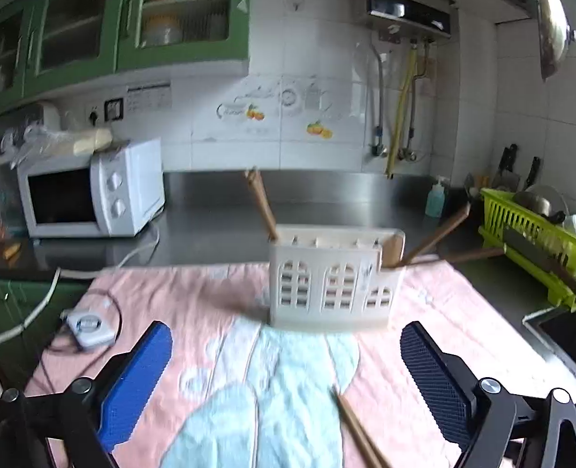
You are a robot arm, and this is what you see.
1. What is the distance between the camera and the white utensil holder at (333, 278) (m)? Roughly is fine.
About 0.39 metres from the camera.
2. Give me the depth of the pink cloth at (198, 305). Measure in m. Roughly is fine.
Depth: 0.47 metres.
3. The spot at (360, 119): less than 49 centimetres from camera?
No
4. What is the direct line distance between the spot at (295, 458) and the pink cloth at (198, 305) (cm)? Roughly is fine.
They're about 30 centimetres apart.
